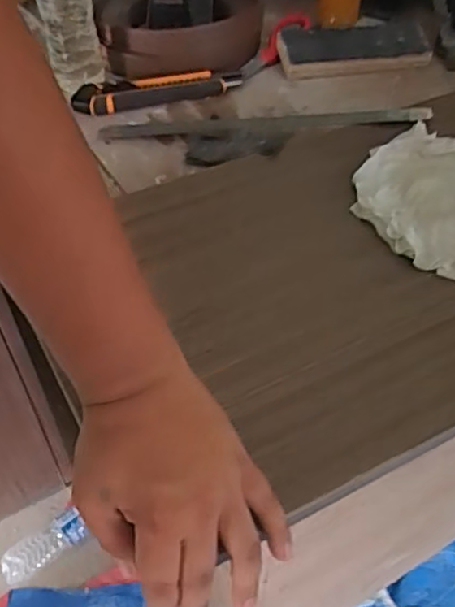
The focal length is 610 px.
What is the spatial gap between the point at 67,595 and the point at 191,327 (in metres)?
0.799

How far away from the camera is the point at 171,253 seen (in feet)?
1.650

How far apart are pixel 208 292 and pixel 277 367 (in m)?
0.084

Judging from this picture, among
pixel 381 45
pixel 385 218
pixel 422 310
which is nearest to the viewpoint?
pixel 422 310

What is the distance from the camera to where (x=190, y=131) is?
65.8 cm

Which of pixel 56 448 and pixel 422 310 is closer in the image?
pixel 422 310

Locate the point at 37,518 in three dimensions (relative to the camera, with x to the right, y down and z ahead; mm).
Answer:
(-361, 408, 1138)

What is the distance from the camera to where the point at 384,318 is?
18.42 inches

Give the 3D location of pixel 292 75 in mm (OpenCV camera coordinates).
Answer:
(74, -256, 731)

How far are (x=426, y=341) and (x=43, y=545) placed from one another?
0.883 m

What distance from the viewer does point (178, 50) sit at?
0.704 m

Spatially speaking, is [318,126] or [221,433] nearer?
[221,433]

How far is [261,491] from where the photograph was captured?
345mm

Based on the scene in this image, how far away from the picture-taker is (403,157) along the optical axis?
0.576m

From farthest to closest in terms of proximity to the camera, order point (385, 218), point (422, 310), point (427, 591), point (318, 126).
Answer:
point (427, 591) > point (318, 126) > point (385, 218) > point (422, 310)

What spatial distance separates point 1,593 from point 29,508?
16.3 centimetres

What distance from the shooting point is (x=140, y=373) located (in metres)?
0.311

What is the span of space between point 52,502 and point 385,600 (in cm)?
64.8

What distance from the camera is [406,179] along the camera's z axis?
560 mm

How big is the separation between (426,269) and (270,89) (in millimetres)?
327

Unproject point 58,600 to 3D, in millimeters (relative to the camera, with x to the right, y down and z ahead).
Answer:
(-295, 518, 1028)

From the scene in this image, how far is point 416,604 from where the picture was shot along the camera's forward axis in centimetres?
102.5

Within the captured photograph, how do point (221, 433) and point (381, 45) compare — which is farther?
point (381, 45)
